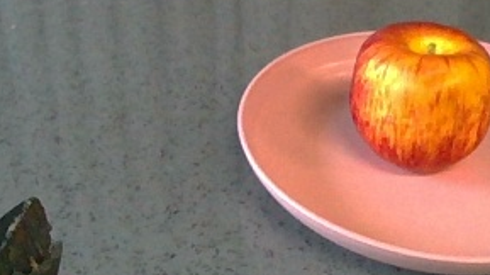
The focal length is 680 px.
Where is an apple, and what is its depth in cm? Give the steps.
Location: (424, 80)
Edge pixels: (413, 170), (431, 23)
Apparent span = √((431 − 413)² + (170 − 23)²) = 148 px
Actual span ≈ 7.4 cm
Distance = focal length × actual span ÷ apparent span = 680 × 7.4 ÷ 148 = 34.0 cm
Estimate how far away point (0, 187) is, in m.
0.334
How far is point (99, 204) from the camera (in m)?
0.325
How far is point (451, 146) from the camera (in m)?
0.320
